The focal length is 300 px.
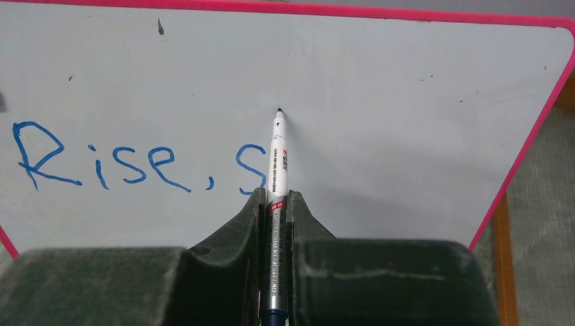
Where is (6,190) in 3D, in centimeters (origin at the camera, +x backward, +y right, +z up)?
(-20.3, -20.0, -2.0)

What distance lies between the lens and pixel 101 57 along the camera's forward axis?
168mm

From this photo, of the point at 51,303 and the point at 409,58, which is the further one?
the point at 409,58

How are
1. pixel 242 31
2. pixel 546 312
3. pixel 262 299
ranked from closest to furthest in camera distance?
pixel 262 299, pixel 242 31, pixel 546 312

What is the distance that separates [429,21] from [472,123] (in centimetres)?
8.8

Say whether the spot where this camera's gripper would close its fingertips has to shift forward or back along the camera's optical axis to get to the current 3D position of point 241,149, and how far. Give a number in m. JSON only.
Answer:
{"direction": "forward", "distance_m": 0.060}

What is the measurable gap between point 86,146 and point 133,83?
5.8 cm

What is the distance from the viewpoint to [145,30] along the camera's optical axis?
0.164m

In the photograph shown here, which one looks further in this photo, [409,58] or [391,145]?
[391,145]

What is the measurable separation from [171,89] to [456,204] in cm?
25.4

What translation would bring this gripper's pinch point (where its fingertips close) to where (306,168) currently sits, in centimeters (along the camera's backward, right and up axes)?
(-7.5, 1.6, 1.3)

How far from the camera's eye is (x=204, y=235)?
0.248 meters

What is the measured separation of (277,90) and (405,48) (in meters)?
0.086

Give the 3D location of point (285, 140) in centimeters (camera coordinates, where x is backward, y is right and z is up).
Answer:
(-17.0, -0.5, 1.2)

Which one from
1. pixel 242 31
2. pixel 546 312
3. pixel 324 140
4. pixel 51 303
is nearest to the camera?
pixel 51 303

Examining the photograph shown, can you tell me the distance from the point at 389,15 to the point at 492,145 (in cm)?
13.9

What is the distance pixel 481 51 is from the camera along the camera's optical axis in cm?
19.3

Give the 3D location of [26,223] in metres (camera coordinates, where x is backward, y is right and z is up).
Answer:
(-0.220, -0.201, -0.047)

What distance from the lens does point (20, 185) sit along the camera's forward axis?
0.203 m

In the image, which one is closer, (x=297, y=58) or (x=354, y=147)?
(x=297, y=58)

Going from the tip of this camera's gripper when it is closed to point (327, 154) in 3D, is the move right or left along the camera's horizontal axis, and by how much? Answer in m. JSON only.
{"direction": "right", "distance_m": 0.031}

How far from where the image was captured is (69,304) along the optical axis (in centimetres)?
3.0

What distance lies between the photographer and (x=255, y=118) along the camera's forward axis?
19.8cm

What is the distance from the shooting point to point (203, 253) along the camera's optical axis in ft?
0.245

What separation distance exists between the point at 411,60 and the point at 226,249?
0.562ft

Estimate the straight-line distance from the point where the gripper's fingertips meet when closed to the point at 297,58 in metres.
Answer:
0.088

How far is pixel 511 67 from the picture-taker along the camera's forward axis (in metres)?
0.201
